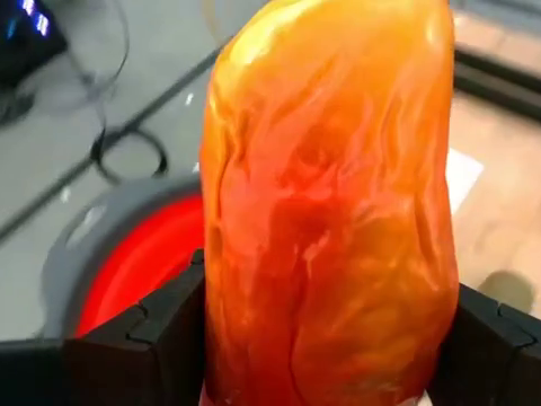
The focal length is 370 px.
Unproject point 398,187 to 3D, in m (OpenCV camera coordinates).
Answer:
(0.023, -0.003, 0.066)

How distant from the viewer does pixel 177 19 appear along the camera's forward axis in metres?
2.191

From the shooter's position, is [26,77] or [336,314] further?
[26,77]

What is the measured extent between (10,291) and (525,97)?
169.9 centimetres

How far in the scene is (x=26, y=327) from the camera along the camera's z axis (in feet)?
4.309

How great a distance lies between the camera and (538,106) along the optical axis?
50.7 centimetres

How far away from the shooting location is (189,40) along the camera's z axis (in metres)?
2.076

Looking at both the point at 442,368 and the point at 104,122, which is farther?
the point at 104,122

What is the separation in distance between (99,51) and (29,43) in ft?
1.145

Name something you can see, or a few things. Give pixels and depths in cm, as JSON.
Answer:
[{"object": "long red-orange fruit", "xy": [331, 203], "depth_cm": 6.5}]

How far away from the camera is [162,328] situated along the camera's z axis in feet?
0.211

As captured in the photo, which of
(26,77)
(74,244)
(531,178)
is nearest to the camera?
(74,244)

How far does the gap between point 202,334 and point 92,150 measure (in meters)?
1.842

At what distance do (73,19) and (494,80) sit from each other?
2560 mm

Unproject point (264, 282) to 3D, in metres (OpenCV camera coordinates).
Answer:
(-0.001, 0.014, 0.066)

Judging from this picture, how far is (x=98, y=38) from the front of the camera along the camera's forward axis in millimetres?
2173

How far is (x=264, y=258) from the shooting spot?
0.066m

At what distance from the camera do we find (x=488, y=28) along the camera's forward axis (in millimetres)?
616
